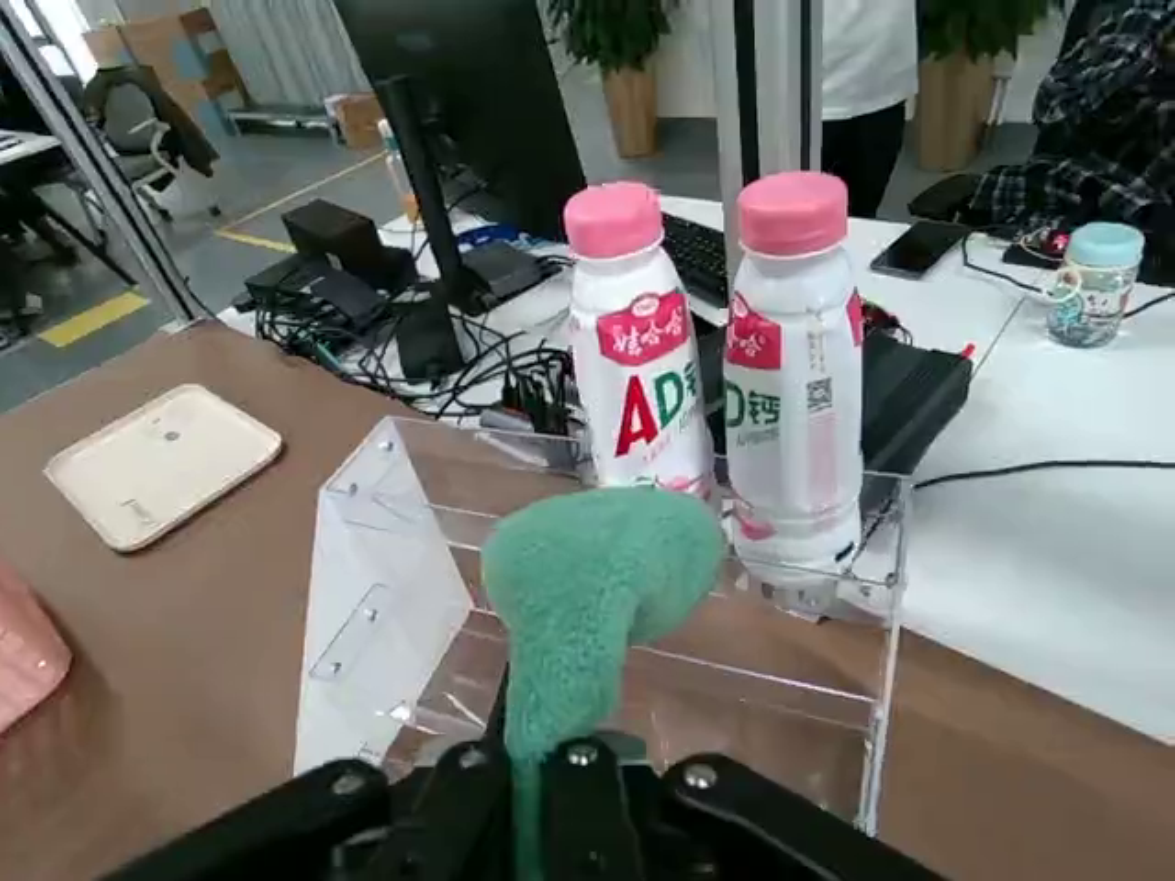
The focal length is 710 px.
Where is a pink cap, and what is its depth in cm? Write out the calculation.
Position in the image: (794, 211)
Opposite edges: (741, 218), (845, 210)
Size in the image = sqrt((845 - 741)^2 + (218 - 210)^2) = 104 px
True size ≈ 3.7 cm
Distance from the camera = focal length * true size / size in the image = 710 * 3.7 / 104 = 25.3 cm
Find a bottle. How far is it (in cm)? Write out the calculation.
Position in the image: (634, 347)
Opposite edges: (574, 353), (692, 336)
Size in the image = sqrt((692 - 574)^2 + (353 - 336)^2) = 119 px
True size ≈ 5.3 cm
Distance from the camera = focal length * true size / size in the image = 710 * 5.3 / 119 = 31.6 cm
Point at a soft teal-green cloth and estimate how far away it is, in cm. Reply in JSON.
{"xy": [597, 569], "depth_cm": 14.5}
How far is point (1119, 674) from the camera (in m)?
0.493
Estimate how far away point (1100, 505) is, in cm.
60.7
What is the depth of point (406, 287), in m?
1.165
